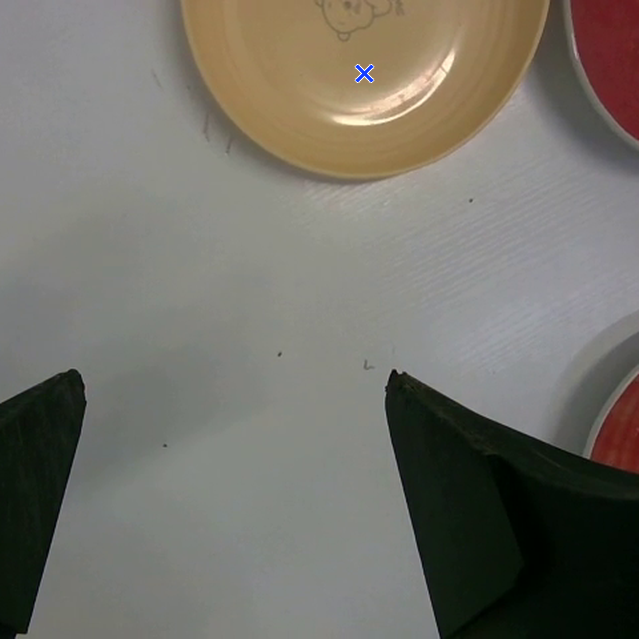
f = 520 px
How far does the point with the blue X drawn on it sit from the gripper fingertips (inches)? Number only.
9.2
